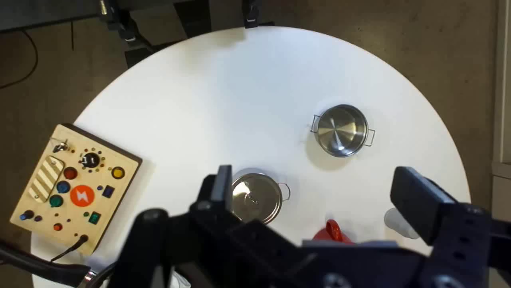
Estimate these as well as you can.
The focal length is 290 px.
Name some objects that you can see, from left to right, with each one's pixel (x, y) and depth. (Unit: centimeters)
1. silver metal pot: [256, 195]; 50.9 cm
2. red mug: [332, 231]; 56.6 cm
3. silver metal pot: [342, 130]; 56.7 cm

